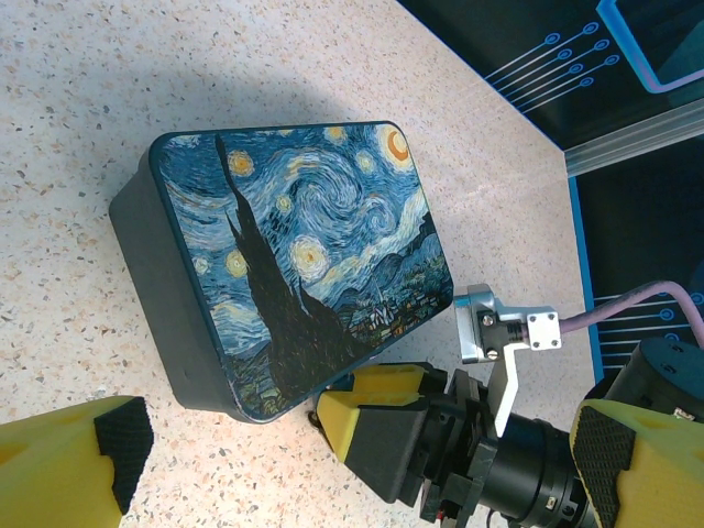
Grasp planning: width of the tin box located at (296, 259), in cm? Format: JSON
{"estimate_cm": 12.7}
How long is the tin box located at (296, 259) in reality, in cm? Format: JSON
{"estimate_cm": 18.2}
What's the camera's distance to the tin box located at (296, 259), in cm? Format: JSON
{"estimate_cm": 20.7}
